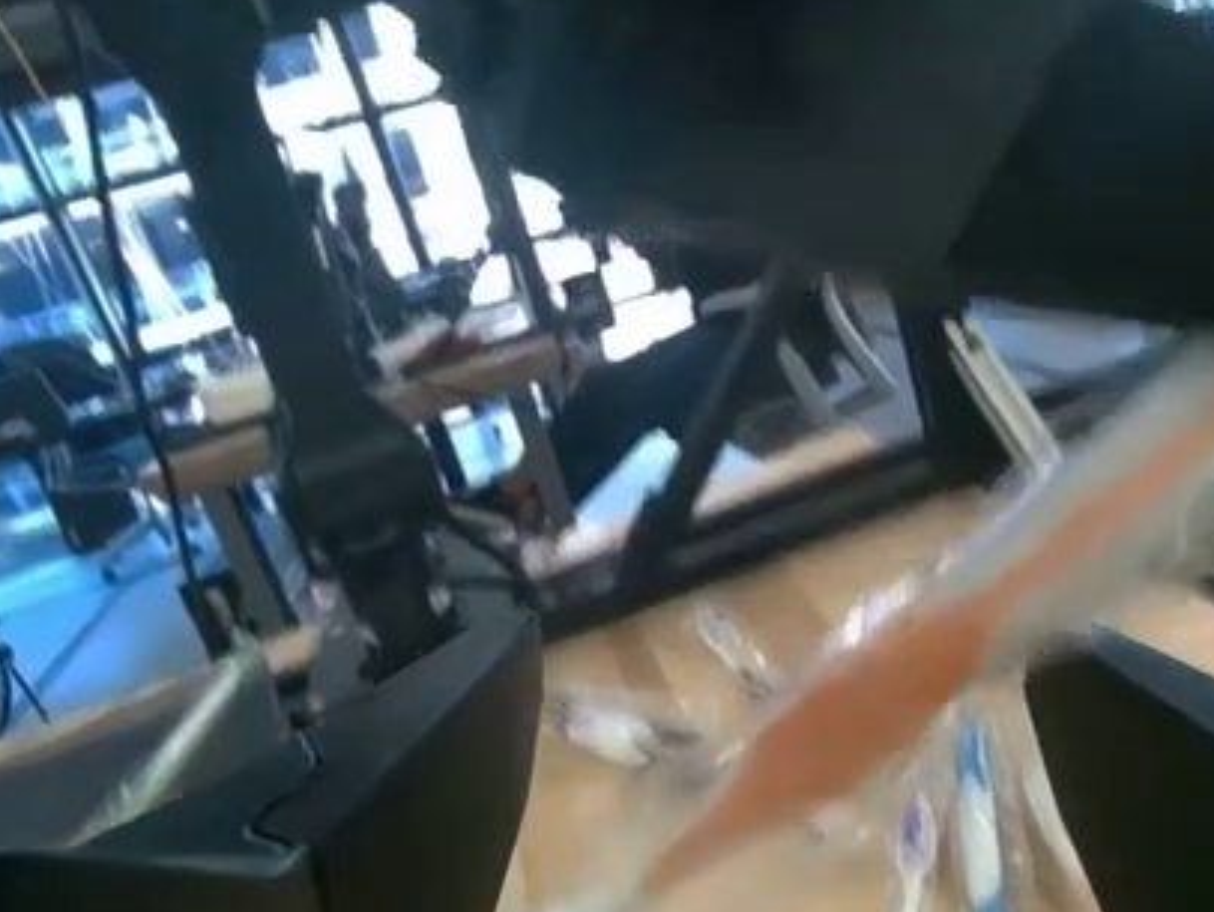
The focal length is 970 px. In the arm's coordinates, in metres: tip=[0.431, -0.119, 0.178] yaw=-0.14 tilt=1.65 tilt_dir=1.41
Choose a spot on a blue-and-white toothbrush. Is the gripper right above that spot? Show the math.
Blue-and-white toothbrush: at (979, 805)
Spot straight below the gripper: (804, 653)
Gap right in the picture ≈ 0.036 m
Gap up in the picture ≈ 0.198 m, ignoring height (the point only appears below the landing spot because of the viewpoint)
Picture right, in the arm's axes = (cos(yaw), sin(yaw)) = (cos(-0.14), sin(-0.14)) = (0.990, -0.140)
Picture up, in the arm's axes = (-sin(yaw), cos(yaw)) = (0.140, 0.990)
Move = gap right * picture right + gap up * picture up = 0.036 * (0.990, -0.140) + 0.198 * (0.140, 0.990) = (0.063, 0.191) m
New position = tip + move = (0.431, -0.119) + (0.063, 0.191) = (0.494, 0.072) m
Length of the move = sqrt(0.063^2 + 0.191^2) = 0.201 m
Lined up (within 0.02 m)? 0.201 >= 0.02, so no
